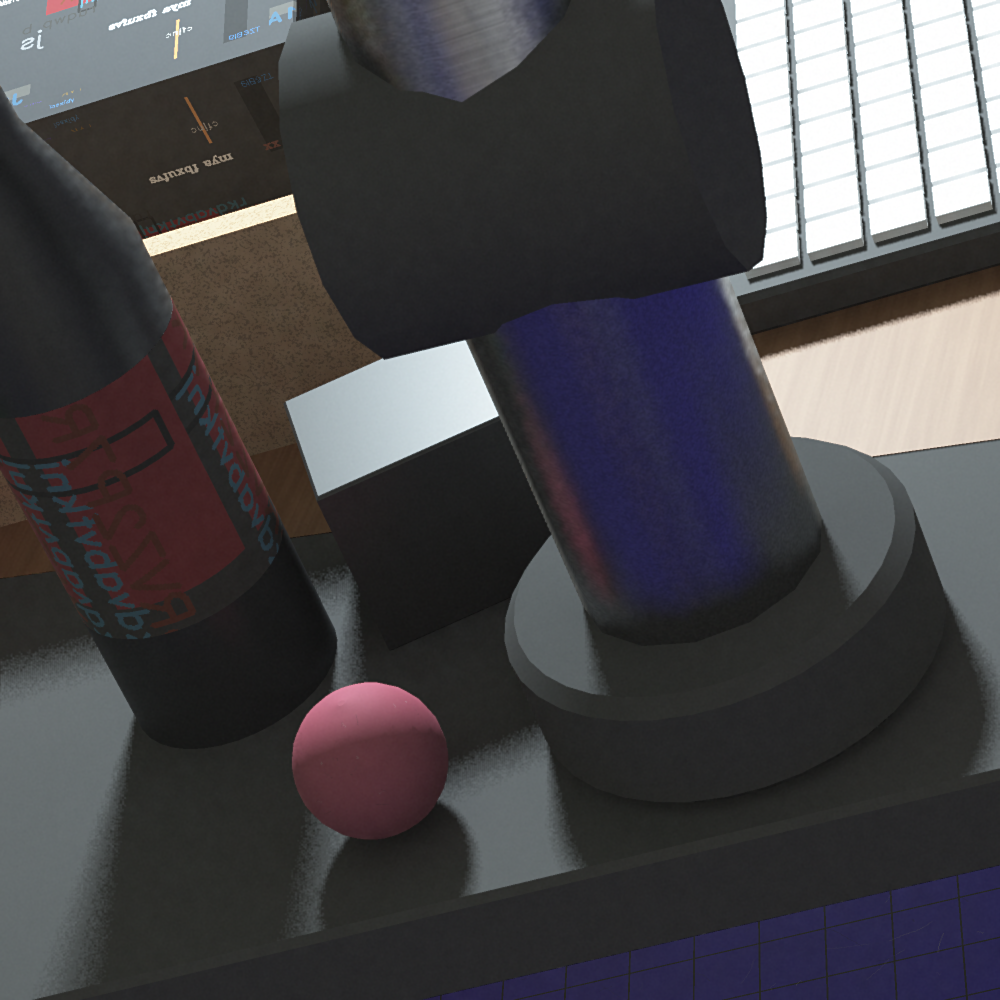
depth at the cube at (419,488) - 36.7 inches
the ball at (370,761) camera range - 34.1 inches
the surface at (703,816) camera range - 33.7 inches
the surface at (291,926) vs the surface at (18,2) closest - the surface at (291,926)
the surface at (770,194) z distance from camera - 41.0 inches
